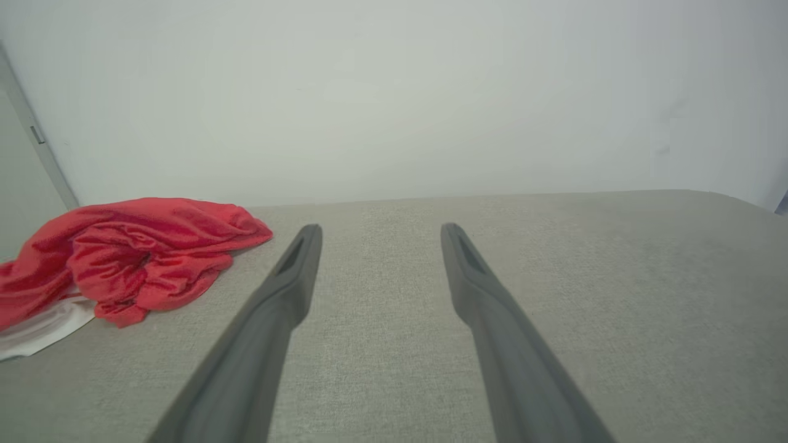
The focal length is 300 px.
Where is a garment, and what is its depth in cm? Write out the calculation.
Location: (138, 250)
Edges: (134, 200), (137, 322)
Apparent size = sqrt((137 - 134)^2 + (322 - 200)^2) = 122 px
Physical size ≈ 11.1 cm
Depth = focal length * physical size / apparent size = 300 * 11.1 / 122 = 27.3 cm
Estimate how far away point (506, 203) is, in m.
0.467
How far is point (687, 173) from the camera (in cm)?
74.5
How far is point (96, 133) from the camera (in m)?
0.577
